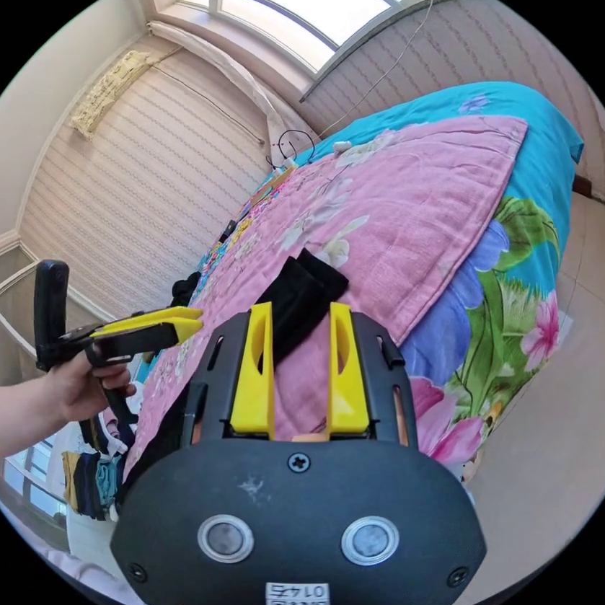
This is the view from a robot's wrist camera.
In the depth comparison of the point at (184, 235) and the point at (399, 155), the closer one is the point at (399, 155).
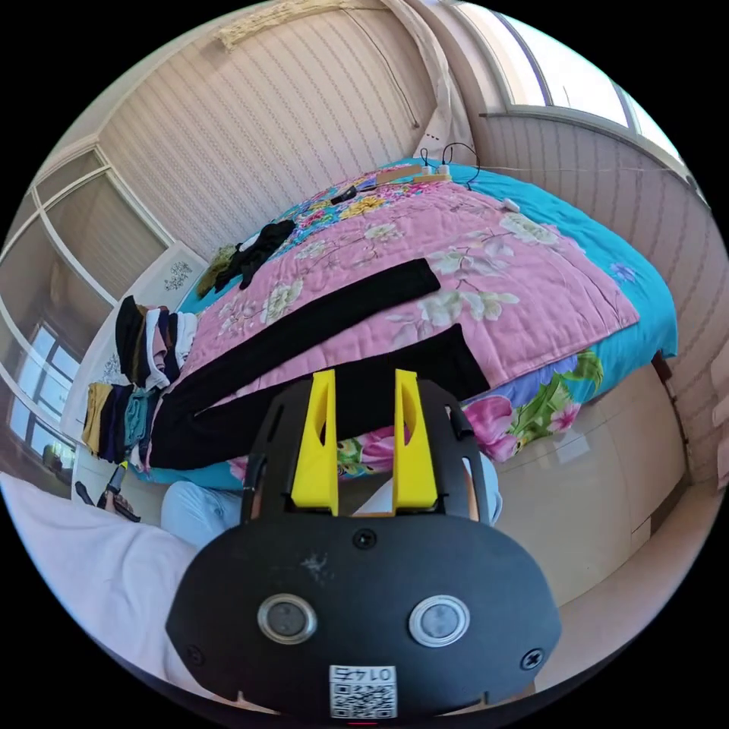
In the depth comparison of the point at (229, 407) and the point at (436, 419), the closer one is the point at (436, 419).
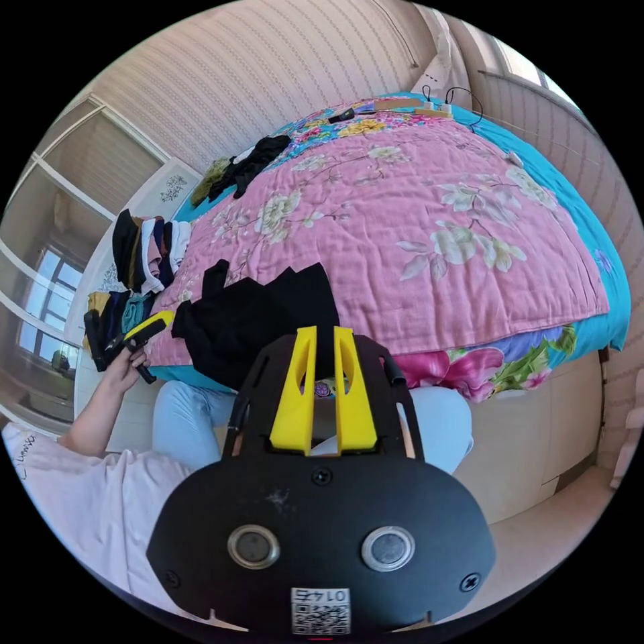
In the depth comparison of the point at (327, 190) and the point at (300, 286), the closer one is the point at (300, 286).
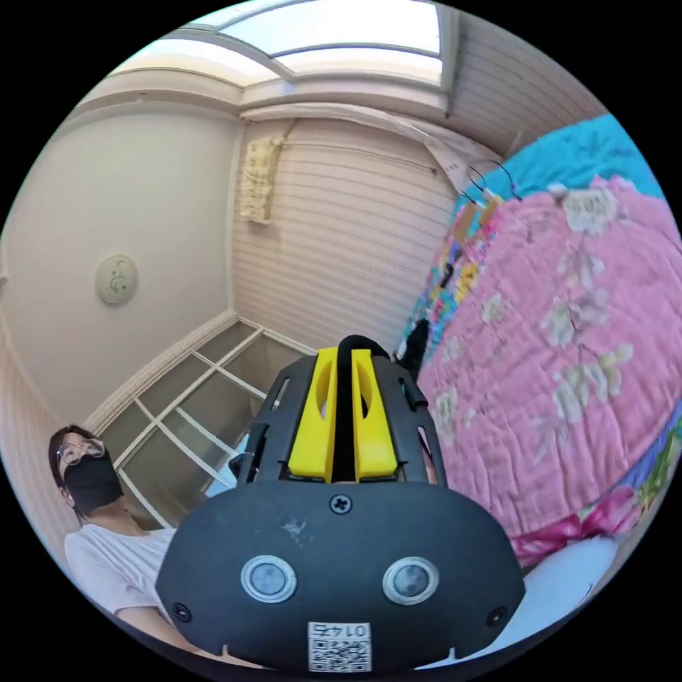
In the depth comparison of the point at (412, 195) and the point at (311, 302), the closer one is the point at (412, 195).
